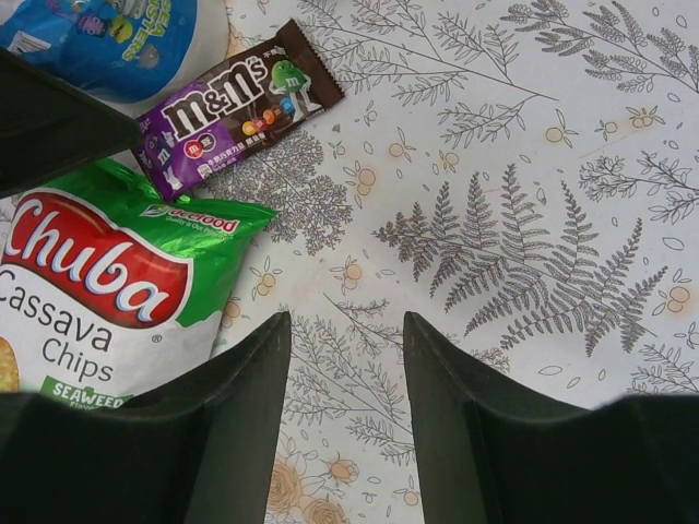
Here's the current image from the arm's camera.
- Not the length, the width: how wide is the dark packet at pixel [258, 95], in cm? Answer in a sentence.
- Edge to edge, the dark packet at pixel [258, 95] spans 5.7 cm.
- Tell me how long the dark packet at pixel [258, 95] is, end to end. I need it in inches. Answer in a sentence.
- The maximum extent of the dark packet at pixel [258, 95] is roughly 5.2 in.
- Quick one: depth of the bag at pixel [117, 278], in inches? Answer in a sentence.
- From the viewpoint of this photo, the bag at pixel [117, 278] is 9.4 in away.
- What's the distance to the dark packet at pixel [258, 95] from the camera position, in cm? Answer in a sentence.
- The depth of the dark packet at pixel [258, 95] is 26.8 cm.
